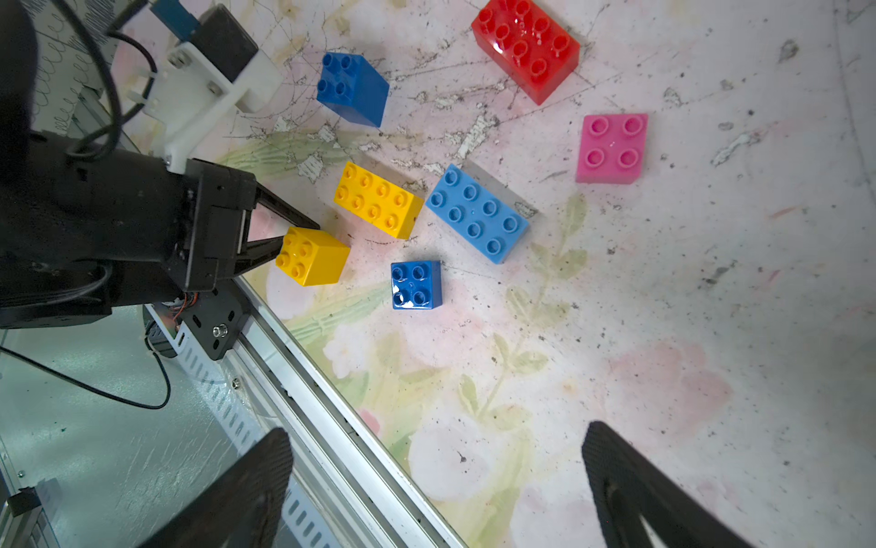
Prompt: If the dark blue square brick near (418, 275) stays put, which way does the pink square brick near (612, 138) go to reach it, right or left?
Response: left

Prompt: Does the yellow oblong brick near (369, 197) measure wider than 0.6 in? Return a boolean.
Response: true

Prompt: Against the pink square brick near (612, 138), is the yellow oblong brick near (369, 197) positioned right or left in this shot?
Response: left

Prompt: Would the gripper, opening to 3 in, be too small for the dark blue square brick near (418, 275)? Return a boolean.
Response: false

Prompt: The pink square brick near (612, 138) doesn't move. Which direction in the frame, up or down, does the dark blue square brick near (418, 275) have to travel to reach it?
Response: up

